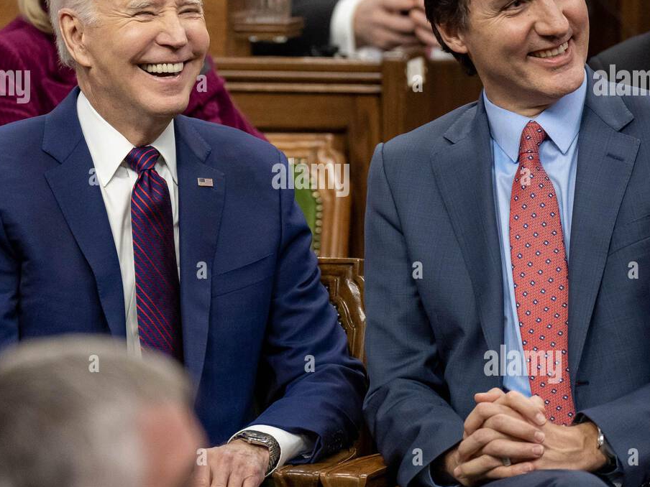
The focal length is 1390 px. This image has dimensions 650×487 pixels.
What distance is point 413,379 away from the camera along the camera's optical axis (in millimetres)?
2406

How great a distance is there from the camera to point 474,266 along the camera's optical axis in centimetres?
237

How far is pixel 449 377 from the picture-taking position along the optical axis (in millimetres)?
2395

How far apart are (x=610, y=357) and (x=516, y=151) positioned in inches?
15.5

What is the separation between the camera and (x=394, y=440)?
2.34 meters

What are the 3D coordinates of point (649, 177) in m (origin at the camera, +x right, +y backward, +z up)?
(0.55, -2.35, 0.11)

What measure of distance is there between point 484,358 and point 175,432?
1278 millimetres

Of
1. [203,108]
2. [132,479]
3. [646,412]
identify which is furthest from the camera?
[203,108]

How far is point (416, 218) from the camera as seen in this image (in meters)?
2.43

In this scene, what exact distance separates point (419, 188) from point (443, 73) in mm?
1207

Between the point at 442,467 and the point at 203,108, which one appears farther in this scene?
the point at 203,108

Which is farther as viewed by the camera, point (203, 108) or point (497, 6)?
point (203, 108)

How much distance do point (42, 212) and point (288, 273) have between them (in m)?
0.47

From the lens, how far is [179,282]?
2457 millimetres

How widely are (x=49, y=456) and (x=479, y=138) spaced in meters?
1.48

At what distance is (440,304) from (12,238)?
2.45ft

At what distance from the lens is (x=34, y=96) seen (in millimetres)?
3166

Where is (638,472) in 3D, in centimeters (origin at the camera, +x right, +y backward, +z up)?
(49, -219, -36)

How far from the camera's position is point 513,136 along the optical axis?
2.44 m

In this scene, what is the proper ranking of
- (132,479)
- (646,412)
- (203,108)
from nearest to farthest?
(132,479) → (646,412) → (203,108)

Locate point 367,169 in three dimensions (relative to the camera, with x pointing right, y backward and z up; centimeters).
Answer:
(11, -363, 20)

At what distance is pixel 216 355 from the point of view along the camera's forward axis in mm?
2468

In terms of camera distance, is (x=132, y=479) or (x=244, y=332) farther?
(x=244, y=332)
